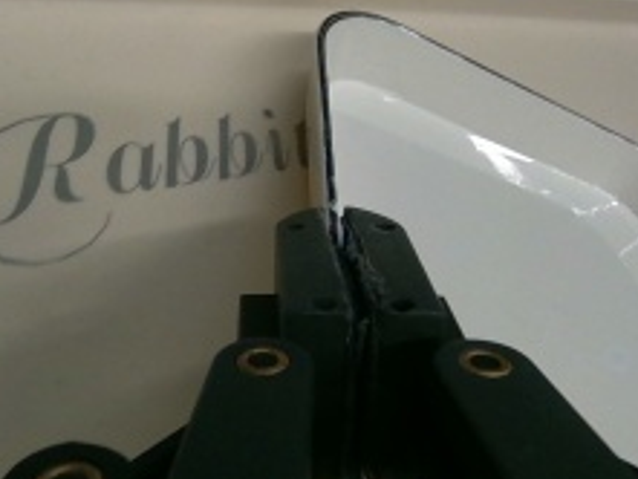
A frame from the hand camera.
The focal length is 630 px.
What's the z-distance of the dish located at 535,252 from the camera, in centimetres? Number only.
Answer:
19.7
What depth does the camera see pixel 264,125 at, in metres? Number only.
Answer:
0.163
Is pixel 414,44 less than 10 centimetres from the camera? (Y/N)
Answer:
N
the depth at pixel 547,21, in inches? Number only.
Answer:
10.6
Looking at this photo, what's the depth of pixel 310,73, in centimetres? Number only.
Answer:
18.0
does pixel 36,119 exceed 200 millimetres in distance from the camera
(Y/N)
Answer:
N
